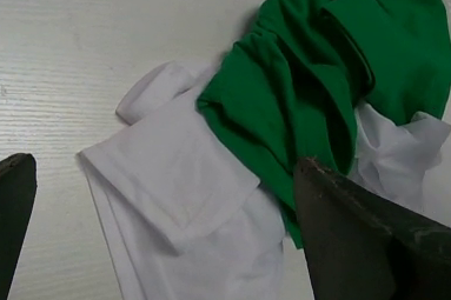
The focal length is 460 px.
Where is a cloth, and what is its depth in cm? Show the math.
Pixel: (193, 232)
Opposite edges: (107, 242), (269, 194)
Size in the image = sqrt((269 - 107)^2 + (242 - 194)^2) = 169 px
True size ≈ 12.0 cm
Distance from the camera = focal length * true size / size in the image = 460 * 12.0 / 169 = 32.7 cm
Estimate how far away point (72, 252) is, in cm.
30.3
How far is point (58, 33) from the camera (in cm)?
32.8
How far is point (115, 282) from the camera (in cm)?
31.4
